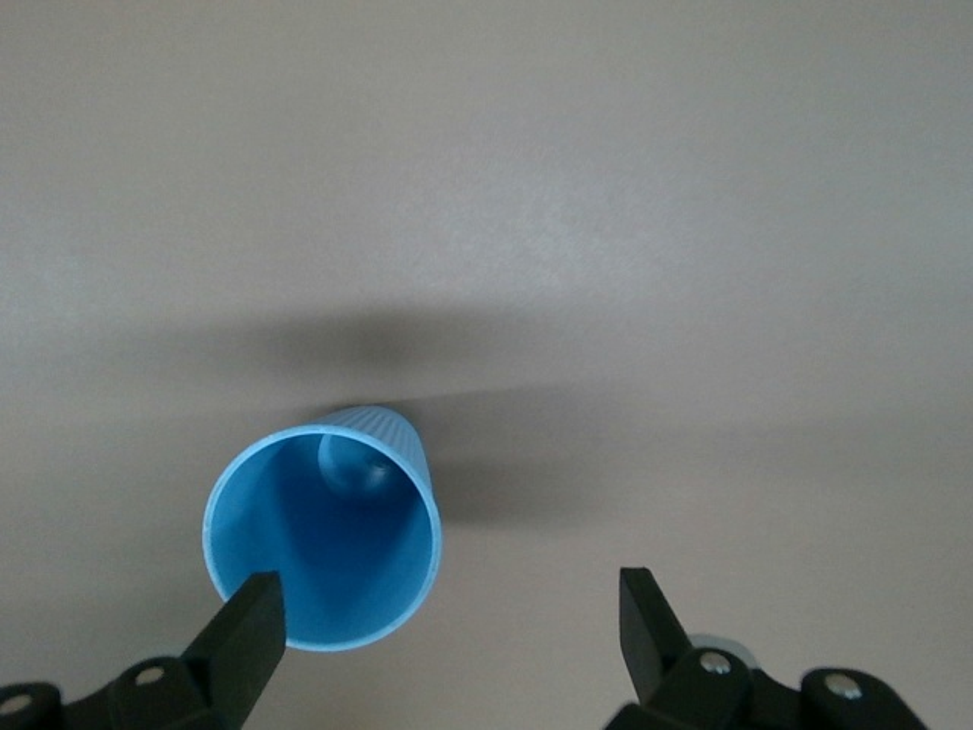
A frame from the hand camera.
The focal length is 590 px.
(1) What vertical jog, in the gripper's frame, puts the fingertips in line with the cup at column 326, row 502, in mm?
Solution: 24 millimetres down.
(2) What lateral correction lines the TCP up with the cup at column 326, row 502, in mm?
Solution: 71 millimetres to the left.
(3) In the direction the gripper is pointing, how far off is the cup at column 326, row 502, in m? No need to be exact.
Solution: Roughly 0.13 metres.
